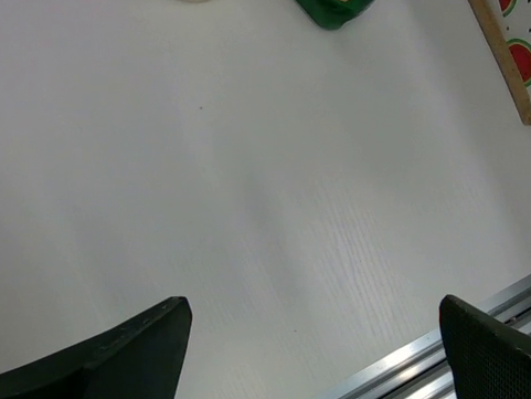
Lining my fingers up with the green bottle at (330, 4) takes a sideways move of 0.6in to the right.
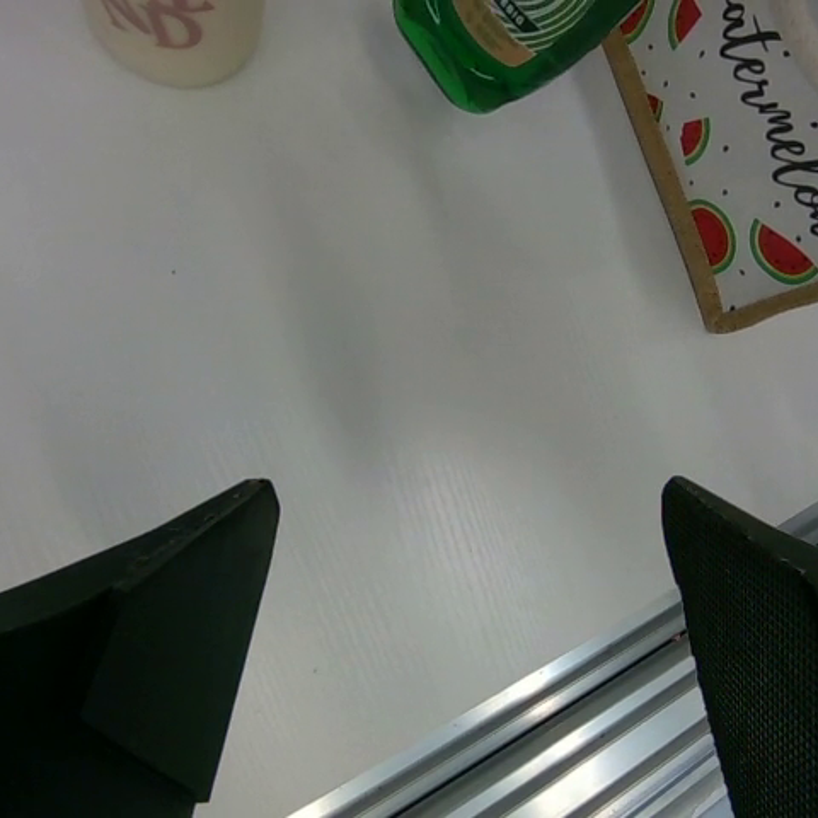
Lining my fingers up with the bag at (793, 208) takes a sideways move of 7.0in to the right.
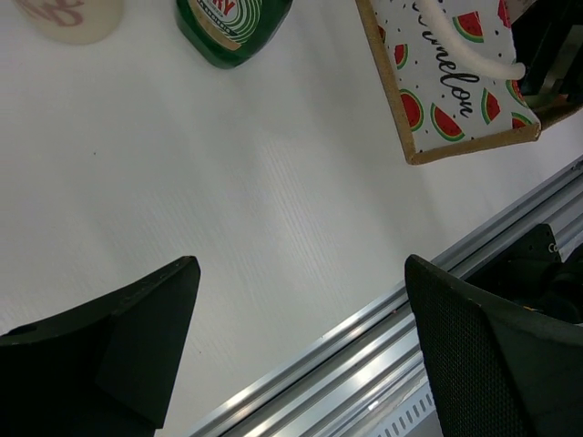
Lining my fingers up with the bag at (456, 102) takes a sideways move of 5.7in to the right.
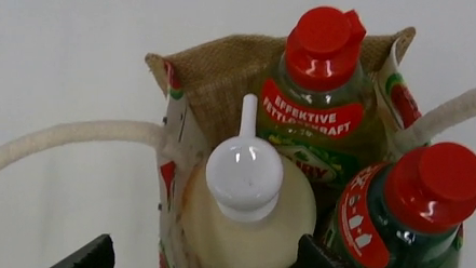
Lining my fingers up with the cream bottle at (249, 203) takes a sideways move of 0.7in to the right.
